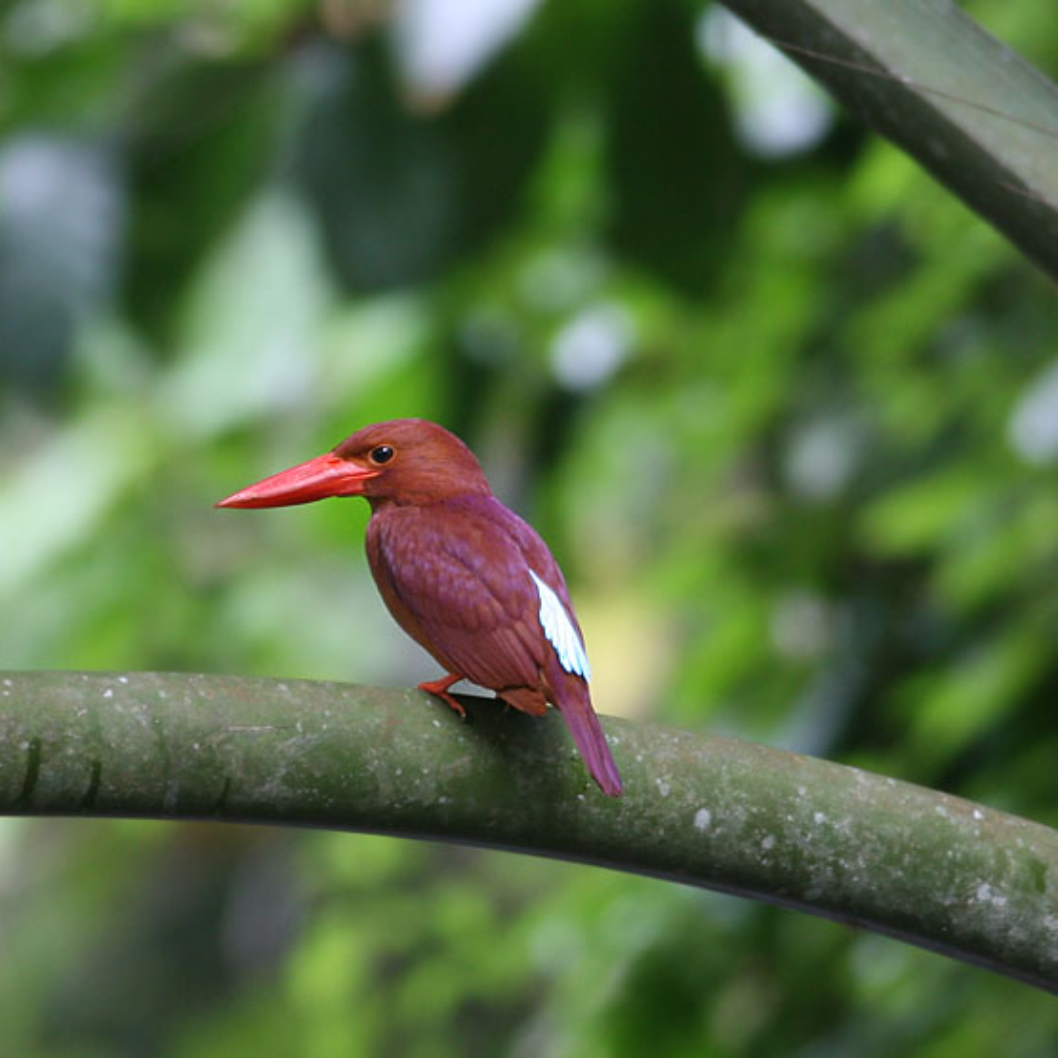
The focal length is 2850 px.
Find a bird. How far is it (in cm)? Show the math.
Position in the image: (456, 570)
Endpoints: (342, 441), (620, 792)
Size in pixels = sqrt((620 - 342)^2 + (792 - 441)^2) = 448 px
Actual size: about 16.0 cm
Distance from the camera = focal length * actual size / size in pixels = 2850 * 16.0 / 448 = 101.8 cm
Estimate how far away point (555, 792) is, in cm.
88.5
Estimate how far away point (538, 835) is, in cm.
87.9
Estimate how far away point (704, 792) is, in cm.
87.2
